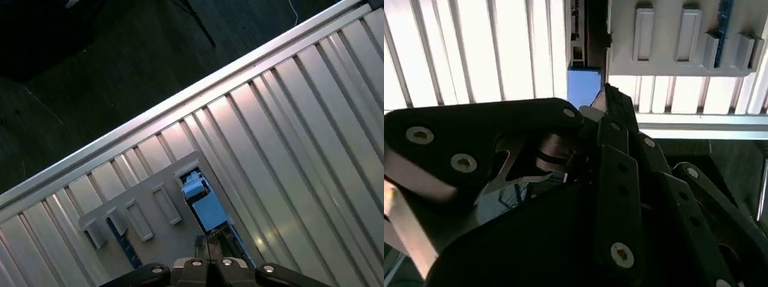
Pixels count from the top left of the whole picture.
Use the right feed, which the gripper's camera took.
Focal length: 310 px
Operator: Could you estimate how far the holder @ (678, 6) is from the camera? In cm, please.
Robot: Around 29.7 cm.
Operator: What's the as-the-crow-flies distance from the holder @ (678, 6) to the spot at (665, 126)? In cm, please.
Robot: Around 14.7 cm.
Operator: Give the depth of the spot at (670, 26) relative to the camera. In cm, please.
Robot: Around 30.7 cm.
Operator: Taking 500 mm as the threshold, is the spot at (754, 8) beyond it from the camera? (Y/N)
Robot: N.
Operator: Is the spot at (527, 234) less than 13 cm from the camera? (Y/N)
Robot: Y.
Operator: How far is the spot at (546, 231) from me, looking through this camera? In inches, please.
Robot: Around 2.8 in.
